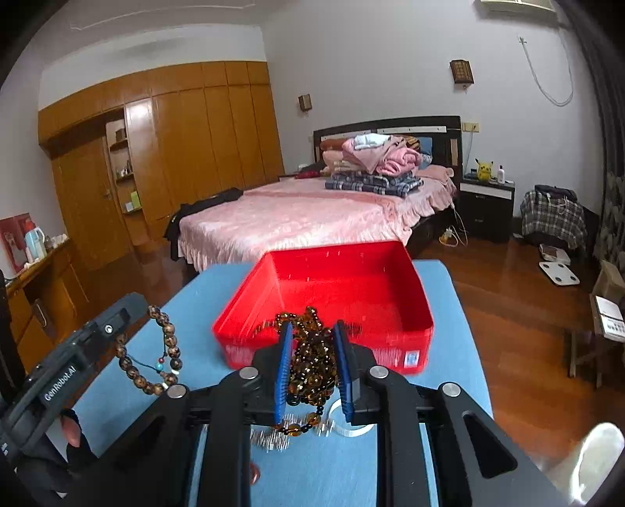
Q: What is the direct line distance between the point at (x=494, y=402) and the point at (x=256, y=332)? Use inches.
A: approx 32.6in
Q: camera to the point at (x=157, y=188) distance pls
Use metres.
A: The point at (x=157, y=188) sits about 2.521m away.
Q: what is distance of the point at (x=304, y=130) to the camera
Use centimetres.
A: Somewhere near 309.1cm.
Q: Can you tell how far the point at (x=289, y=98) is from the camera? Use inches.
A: I'd say 117.7in.
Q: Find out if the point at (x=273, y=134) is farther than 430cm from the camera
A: no
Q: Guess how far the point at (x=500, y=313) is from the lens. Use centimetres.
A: About 90.5cm.
